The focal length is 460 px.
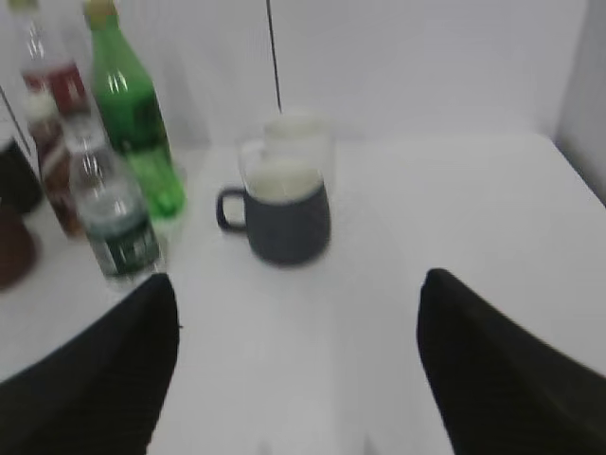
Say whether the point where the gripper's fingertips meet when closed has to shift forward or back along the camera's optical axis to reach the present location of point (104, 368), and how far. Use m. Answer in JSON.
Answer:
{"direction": "back", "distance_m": 0.042}

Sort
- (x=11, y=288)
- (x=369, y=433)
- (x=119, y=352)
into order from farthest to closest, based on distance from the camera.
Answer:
(x=11, y=288)
(x=369, y=433)
(x=119, y=352)

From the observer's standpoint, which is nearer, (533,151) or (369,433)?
(369,433)

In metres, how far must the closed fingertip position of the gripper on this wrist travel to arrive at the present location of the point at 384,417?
0.261

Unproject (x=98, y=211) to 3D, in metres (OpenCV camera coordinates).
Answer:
(-0.177, 0.001, 0.399)

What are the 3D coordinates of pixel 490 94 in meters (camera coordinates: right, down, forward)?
(0.250, -0.157, 0.633)

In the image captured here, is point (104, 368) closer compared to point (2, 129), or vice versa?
point (104, 368)

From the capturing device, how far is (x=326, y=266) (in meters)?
0.464

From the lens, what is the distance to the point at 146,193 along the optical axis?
0.526 metres

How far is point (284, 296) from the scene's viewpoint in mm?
438

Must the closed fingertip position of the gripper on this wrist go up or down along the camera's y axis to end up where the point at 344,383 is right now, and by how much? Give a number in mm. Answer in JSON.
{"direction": "down", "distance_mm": 110}

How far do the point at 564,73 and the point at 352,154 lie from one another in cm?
29.4

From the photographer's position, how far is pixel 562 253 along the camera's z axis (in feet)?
1.496

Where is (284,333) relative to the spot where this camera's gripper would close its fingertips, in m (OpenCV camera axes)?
(-0.017, 0.082, 0.285)

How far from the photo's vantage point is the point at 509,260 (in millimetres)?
455

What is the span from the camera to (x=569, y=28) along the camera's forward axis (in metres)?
0.578

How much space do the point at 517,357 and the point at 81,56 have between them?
66.1cm

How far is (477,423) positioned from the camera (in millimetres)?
88

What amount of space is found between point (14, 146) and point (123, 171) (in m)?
0.254

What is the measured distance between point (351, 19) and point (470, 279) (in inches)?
13.74

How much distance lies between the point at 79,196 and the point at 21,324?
0.149 metres

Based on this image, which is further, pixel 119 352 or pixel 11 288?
pixel 11 288

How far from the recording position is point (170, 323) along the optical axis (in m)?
0.114

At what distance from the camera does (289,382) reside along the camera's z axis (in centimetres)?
36.9

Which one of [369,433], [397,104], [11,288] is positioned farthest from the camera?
[397,104]

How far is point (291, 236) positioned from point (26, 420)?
374 millimetres

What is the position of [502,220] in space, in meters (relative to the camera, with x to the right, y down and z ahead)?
(0.211, 0.011, 0.499)
